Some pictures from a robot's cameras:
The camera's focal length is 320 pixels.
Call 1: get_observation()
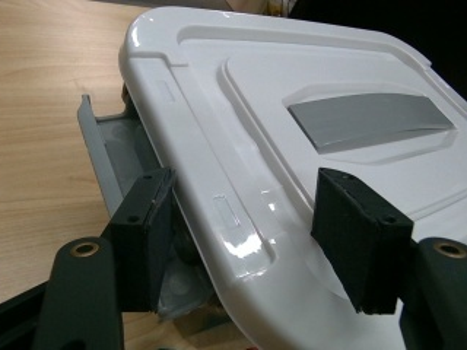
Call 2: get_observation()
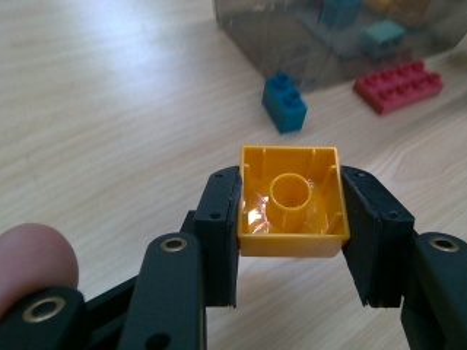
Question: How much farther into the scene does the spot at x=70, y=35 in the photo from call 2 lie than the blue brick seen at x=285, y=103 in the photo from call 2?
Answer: about 2.3in

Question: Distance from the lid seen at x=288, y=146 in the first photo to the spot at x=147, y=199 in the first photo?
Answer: about 3.3in

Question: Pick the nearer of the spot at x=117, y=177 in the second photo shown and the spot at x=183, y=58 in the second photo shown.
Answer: the spot at x=117, y=177 in the second photo shown

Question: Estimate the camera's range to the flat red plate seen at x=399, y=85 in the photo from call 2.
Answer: about 8.5in

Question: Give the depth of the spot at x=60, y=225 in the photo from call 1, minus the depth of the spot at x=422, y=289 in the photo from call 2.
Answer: 5.4in

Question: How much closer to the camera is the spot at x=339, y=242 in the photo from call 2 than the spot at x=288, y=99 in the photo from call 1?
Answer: 3.8in

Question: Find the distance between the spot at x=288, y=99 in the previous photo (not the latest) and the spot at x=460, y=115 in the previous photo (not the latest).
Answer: about 5.5in

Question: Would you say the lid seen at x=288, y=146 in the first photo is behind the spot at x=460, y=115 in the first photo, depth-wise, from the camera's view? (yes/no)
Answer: no

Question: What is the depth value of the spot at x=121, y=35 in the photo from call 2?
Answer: about 9.8in

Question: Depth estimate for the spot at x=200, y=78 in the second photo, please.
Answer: about 8.9in

